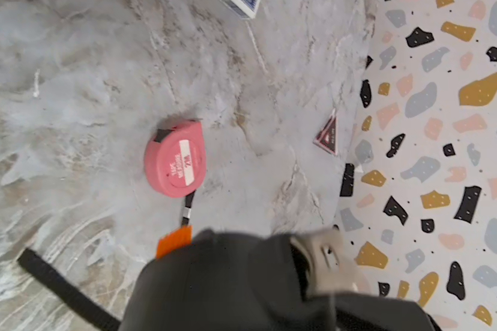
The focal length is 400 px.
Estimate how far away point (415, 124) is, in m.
0.653
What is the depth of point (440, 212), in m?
0.614
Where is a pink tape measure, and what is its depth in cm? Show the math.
Location: (173, 156)
Endpoints: (170, 128), (180, 197)
Size in the image = sqrt((180 - 170)**2 + (197 - 128)**2) = 70 px
Actual size ~ 6.0 cm
Depth = focal length * actual size / size in the image = 400 * 6.0 / 70 = 34.3 cm
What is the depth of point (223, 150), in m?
0.426
